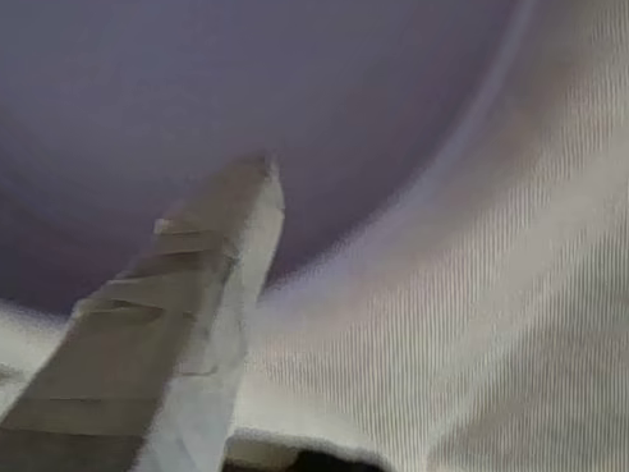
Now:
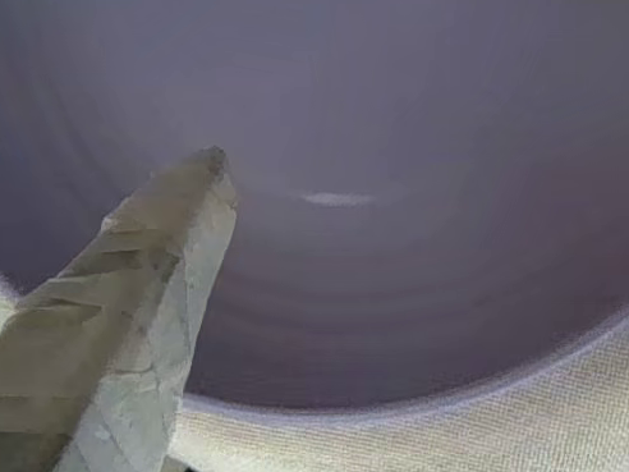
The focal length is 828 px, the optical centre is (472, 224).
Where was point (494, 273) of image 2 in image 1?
[332, 177]
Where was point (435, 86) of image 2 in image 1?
[260, 19]
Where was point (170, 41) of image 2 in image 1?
[29, 18]
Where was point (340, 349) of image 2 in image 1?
hidden
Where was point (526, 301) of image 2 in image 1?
[359, 197]
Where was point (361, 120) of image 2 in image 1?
[203, 61]
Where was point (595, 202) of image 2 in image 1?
[404, 99]
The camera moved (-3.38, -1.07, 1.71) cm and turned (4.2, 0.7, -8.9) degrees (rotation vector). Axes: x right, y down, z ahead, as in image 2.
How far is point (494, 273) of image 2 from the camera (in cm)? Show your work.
In image 1: (332, 177)
Lens distortion: small
Without the rotation = (332, 177) rotated by (-4.2, -0.7, 8.9) degrees = (326, 216)
Parallax in x = 326 − 494 = -168 px
Pixels from centre = 326 − 472 = -146 px
Depth = (focal length × move right − pixels from centre × move ahead) / parallax = (828 × (-3.38) − (-146) × 1.71) / (-168) = (-2798.64 − (-249.66)) / (-168) = -2548.98 / (-168) = 15.2 cm
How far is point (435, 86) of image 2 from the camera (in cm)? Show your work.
In image 1: (260, 19)
Lens distortion: small
Without the rotation = (260, 19) rotated by (-4.2, -0.7, 8.9) degrees = (282, 51)
Parallax in x = 282 − 435 = -153 px
Pixels from centre = 282 − 472 = -190 px
Depth = (focal length × move right − pixels from centre × move ahead) / parallax = (828 × (-3.38) − (-190) × 1.71) / (-153) = (-2798.64 − (-324.9)) / (-153) = -2473.74 / (-153) = 16.2 cm
